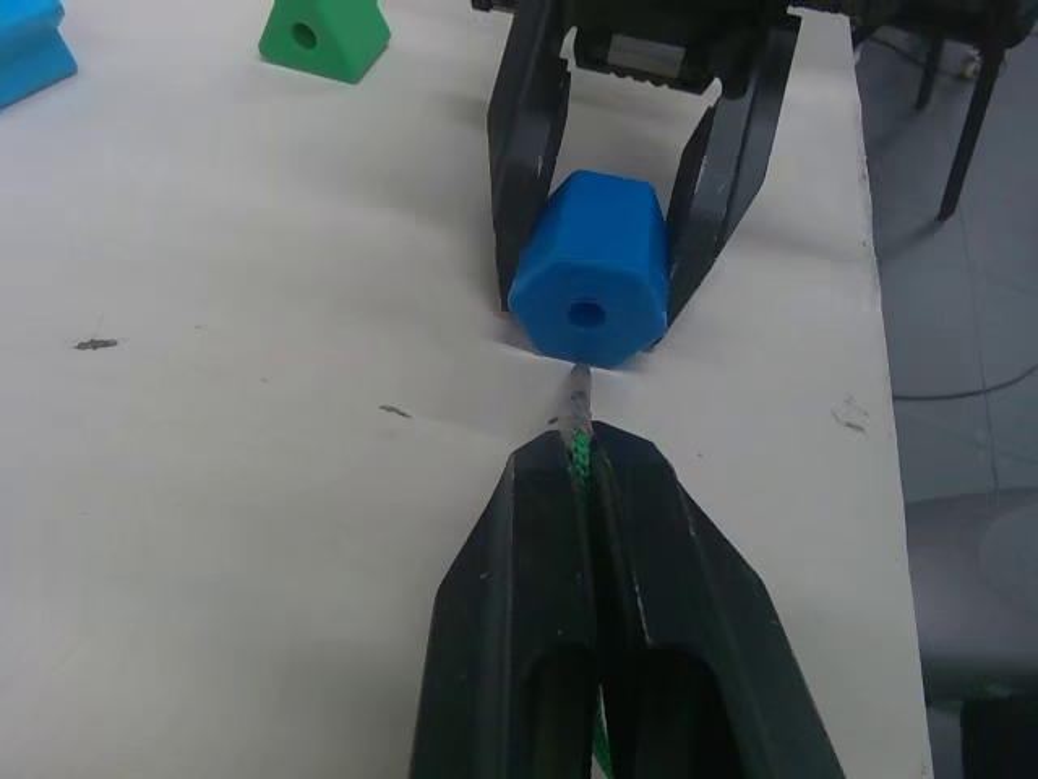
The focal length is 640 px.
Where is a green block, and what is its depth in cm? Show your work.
Location: (333, 39)
Endpoints: (260, 41), (386, 41)
Span in the image = 386 − 260 = 126 px
Real span ≈ 3.9 cm
Depth = focal length × real span / span in the image = 640 × 3.9 / 126 = 19.8 cm
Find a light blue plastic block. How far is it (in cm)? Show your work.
Location: (589, 288)
Endpoints: (578, 361), (613, 175)
Span in the image = √((613 − 578)² + (361 − 175)²) = 189 px
Real span ≈ 3.9 cm
Depth = focal length × real span / span in the image = 640 × 3.9 / 189 = 13.2 cm
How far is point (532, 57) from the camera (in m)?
0.13
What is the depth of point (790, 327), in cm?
15.2
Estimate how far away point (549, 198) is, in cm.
13.8
